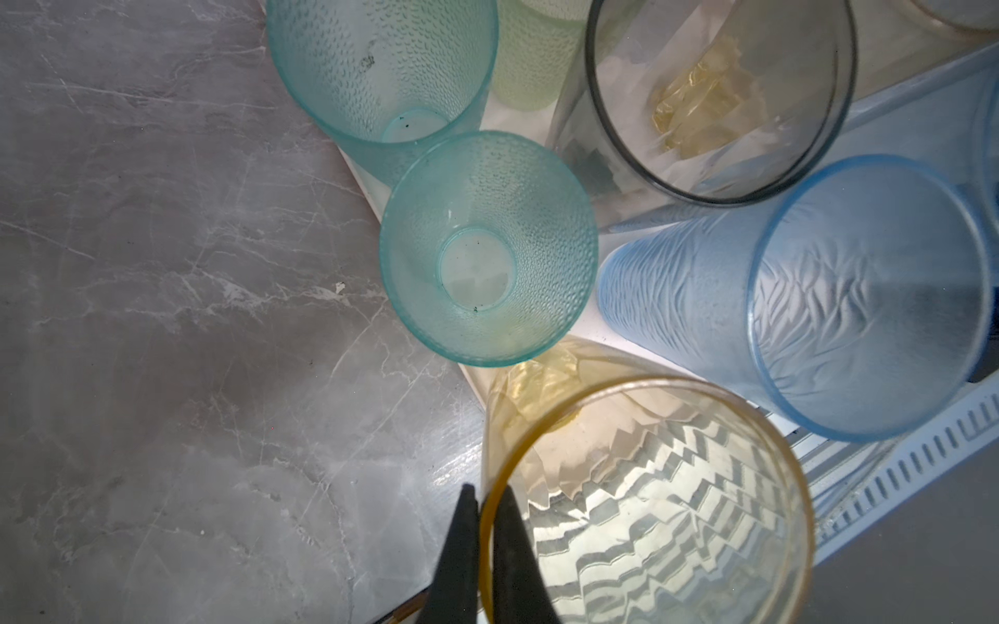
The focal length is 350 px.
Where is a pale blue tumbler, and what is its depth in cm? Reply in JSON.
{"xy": [820, 297], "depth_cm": 16.0}
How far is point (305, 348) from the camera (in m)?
0.238
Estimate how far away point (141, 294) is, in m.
0.231
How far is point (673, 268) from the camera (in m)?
0.149
